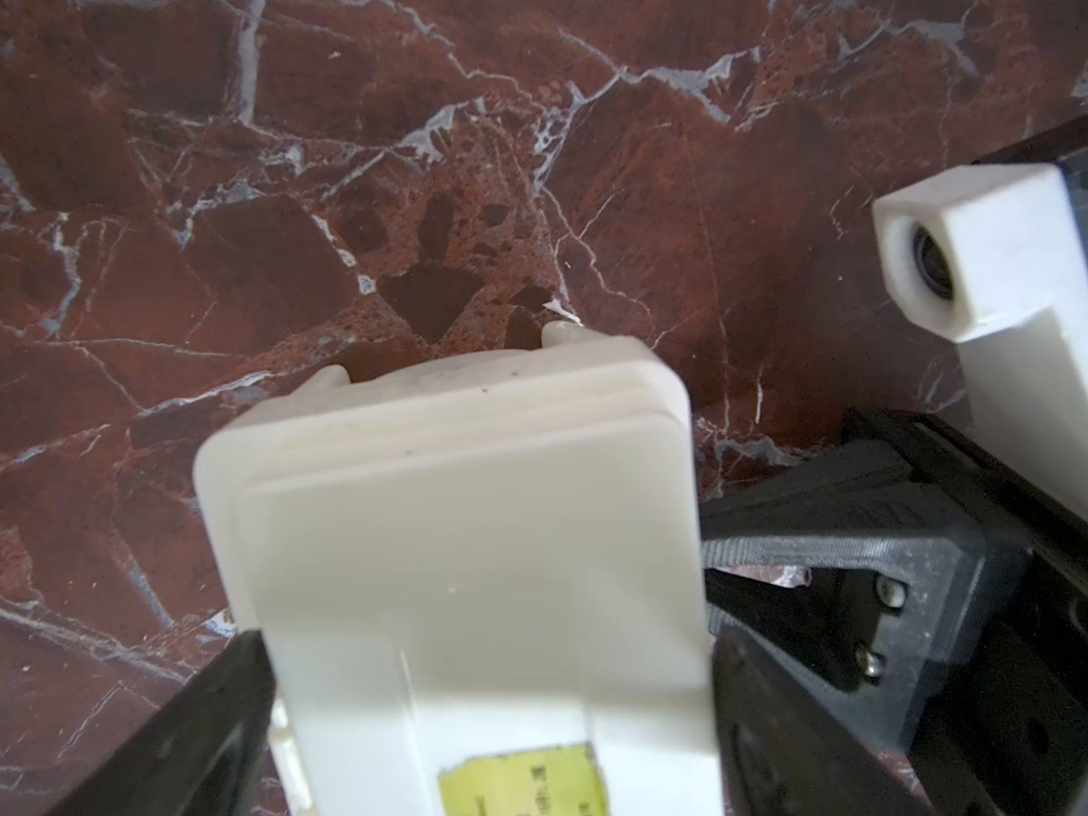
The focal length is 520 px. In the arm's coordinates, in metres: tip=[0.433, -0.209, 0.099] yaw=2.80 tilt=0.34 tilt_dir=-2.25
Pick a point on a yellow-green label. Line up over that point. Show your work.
Yellow-green label: pixel (536, 787)
Spot straight below the gripper: (490, 655)
Offset right in the image ≈ 0.007 m
Offset up in the image ≈ -0.018 m
Image right, in the arm's axes = (cos(yaw), sin(yaw)) = (cos(2.80), sin(2.80)) = (-0.942, 0.335)
Image up, in the arm's axes = (-sin(yaw), cos(yaw)) = (-0.335, -0.942)
Move = offset right · image right + offset up · image up = 0.007 · (-0.942, 0.335) + (-0.018) · (-0.335, -0.942) = (-0.001, 0.019) m
New position = tip + move = (0.433, -0.209) + (-0.001, 0.019) = (0.432, -0.190) m
Length of the move = √((-0.001)² + 0.019²) = 0.019 m
Lined up already (within 0.02 m)? 0.019 < 0.02, so yes
